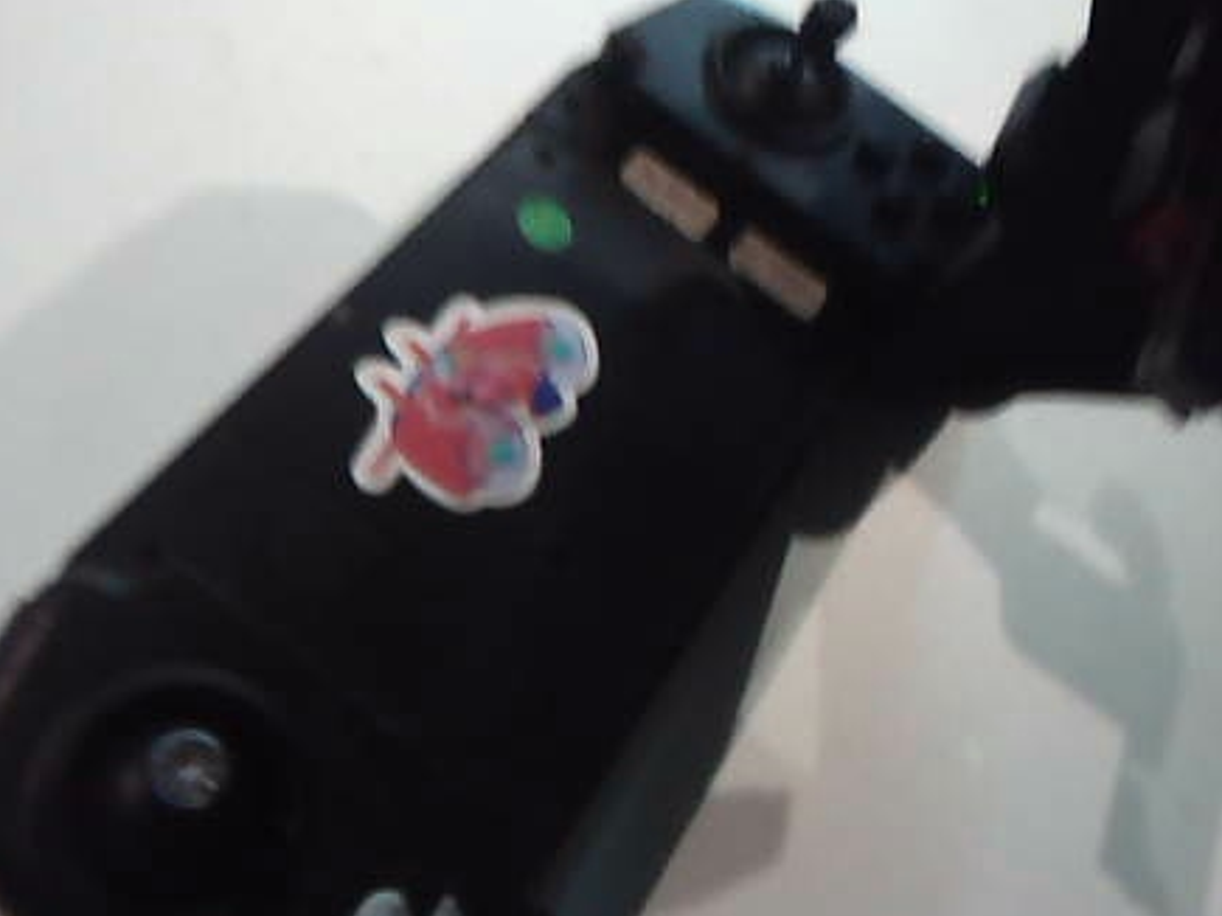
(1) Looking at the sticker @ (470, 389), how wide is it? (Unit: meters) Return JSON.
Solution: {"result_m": 0.032}
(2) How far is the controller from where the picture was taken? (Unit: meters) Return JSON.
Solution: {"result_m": 0.175}
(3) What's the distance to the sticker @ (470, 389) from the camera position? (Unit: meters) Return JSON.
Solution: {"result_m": 0.200}
